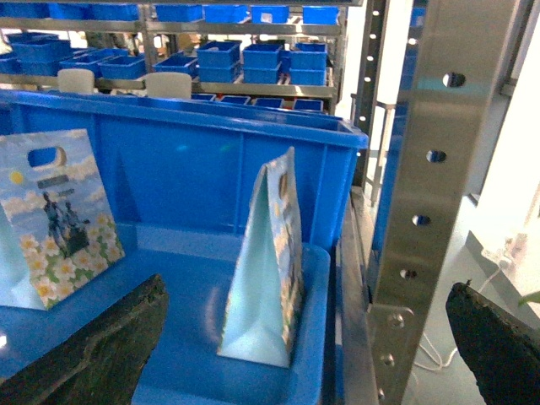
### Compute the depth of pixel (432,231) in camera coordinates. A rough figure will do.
26 centimeters

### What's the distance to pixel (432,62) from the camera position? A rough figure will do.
21 centimeters

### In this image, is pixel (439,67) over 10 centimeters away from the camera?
yes

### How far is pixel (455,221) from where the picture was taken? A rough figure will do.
25 centimeters

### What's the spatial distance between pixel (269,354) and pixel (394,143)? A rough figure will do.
19 centimeters

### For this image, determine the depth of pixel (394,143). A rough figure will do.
25 centimeters

